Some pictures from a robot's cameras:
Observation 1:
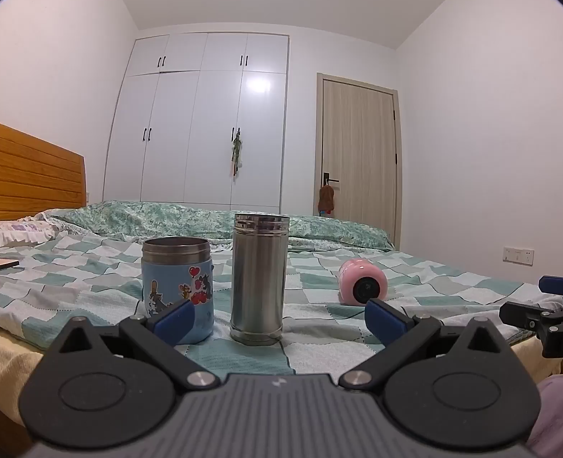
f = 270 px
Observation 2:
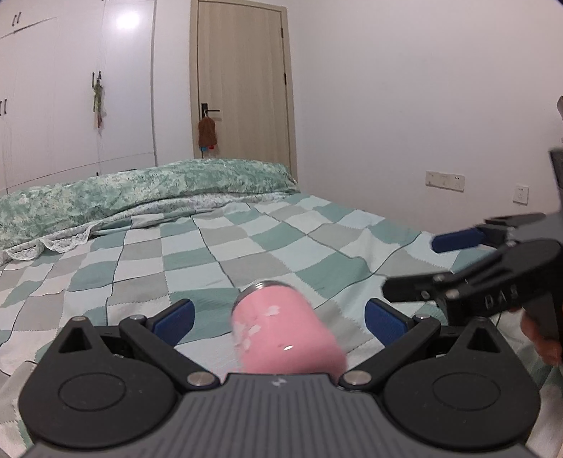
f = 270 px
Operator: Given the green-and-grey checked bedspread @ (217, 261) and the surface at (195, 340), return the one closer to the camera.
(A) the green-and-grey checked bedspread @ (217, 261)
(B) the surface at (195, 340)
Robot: (B) the surface at (195, 340)
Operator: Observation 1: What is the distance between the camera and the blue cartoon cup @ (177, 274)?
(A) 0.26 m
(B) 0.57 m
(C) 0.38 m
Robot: (A) 0.26 m
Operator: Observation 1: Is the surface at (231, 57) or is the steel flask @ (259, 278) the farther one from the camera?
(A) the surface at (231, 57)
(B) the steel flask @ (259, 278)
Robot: (A) the surface at (231, 57)
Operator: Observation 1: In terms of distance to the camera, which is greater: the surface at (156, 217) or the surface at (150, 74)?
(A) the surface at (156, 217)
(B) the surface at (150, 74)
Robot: (B) the surface at (150, 74)
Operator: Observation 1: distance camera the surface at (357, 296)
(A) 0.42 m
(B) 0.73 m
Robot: (A) 0.42 m
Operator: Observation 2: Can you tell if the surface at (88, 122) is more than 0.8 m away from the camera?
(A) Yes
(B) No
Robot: (A) Yes
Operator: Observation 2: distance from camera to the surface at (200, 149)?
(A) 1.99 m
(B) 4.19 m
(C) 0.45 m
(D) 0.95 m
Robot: (A) 1.99 m
